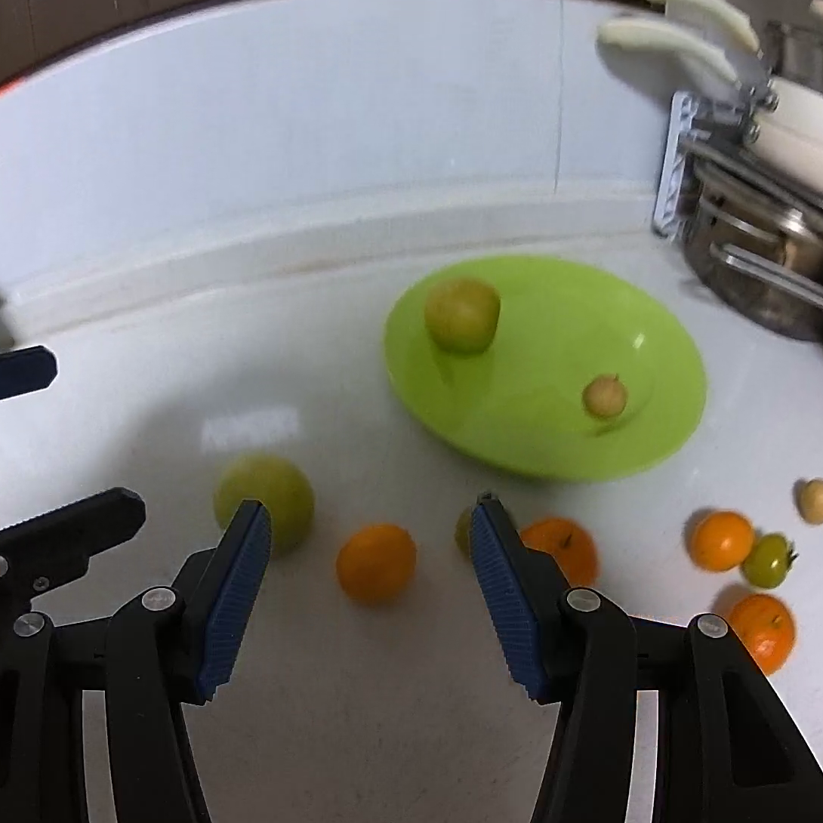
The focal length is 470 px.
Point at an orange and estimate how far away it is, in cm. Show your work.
Location: (375, 561)
Edges: (334, 565), (416, 565)
Size in pixels = 416 − 334 = 82 px
Actual size ≈ 3.5 cm
Depth = focal length × actual size / size in pixels = 470 × 3.5 / 82 = 20.1 cm
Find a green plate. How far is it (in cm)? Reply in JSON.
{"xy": [651, 334], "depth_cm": 29.6}
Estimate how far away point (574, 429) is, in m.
0.252
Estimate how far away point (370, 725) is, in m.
0.155
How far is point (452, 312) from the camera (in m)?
0.284
